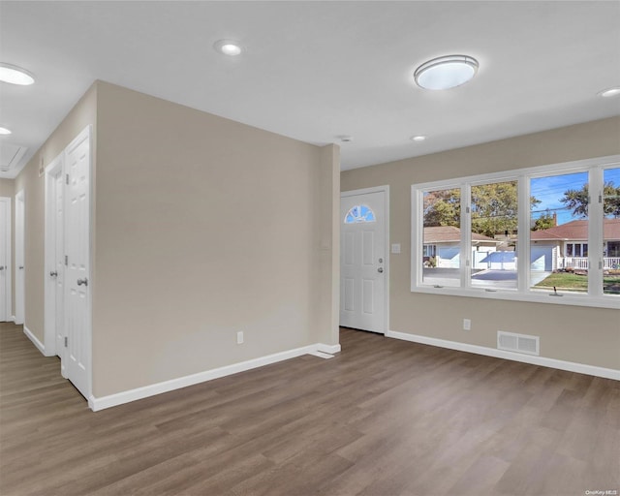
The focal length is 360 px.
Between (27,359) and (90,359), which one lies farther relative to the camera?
(27,359)

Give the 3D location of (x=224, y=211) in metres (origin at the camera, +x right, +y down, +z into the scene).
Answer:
(-0.85, -0.36, 3.53)

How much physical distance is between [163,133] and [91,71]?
0.66 meters

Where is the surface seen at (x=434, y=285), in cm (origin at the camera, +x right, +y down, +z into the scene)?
(170, 51, 486)

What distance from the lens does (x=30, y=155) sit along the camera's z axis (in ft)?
16.0

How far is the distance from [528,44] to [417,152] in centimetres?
254

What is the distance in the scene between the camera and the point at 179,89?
2914mm

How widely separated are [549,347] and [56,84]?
5.28 meters

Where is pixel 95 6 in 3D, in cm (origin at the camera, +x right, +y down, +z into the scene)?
(-116, -131, 193)

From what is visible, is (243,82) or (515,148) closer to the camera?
(243,82)

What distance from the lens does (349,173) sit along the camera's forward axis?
19.0 ft

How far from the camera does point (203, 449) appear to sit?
7.27ft

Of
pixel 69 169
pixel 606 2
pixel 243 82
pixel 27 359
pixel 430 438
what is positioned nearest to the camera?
pixel 606 2

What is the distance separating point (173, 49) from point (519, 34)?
2174 millimetres

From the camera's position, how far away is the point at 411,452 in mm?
2197

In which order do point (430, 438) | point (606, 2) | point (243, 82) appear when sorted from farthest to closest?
point (243, 82) > point (430, 438) > point (606, 2)

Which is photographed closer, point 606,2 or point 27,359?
point 606,2

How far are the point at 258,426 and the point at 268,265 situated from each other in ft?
5.86

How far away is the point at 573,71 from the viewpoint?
2.61 meters

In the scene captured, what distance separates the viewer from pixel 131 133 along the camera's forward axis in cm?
291

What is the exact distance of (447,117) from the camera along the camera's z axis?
3525 millimetres

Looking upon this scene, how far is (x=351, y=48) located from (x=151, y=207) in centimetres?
200

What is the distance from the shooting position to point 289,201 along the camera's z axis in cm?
418
